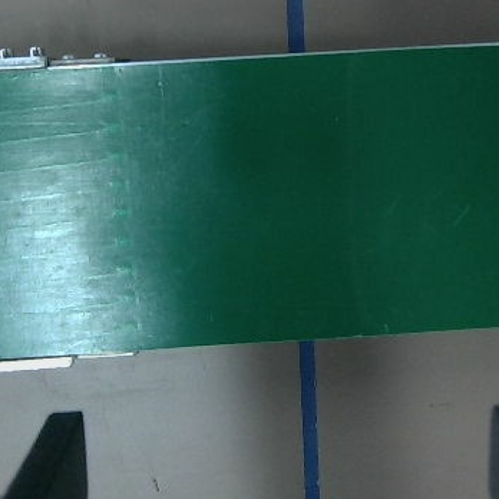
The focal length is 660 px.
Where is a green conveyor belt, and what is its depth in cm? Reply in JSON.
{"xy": [138, 205], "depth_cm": 34.1}
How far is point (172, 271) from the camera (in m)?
0.345
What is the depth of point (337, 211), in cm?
34.4
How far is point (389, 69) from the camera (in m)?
0.334
